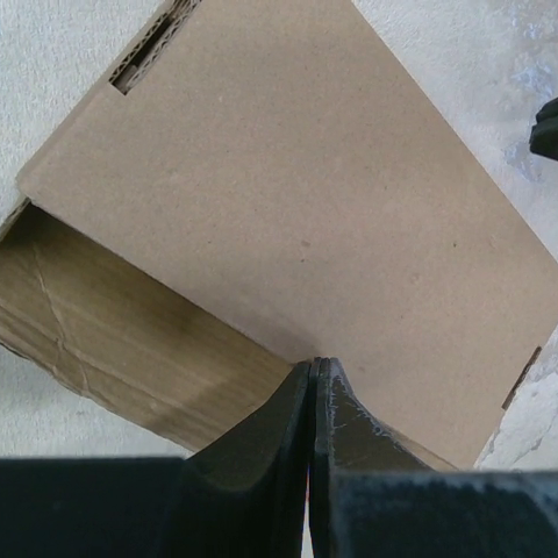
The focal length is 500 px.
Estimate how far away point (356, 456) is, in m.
0.079
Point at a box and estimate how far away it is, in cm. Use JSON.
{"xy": [264, 223], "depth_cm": 13.4}
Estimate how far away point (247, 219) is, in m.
0.131
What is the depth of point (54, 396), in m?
0.162
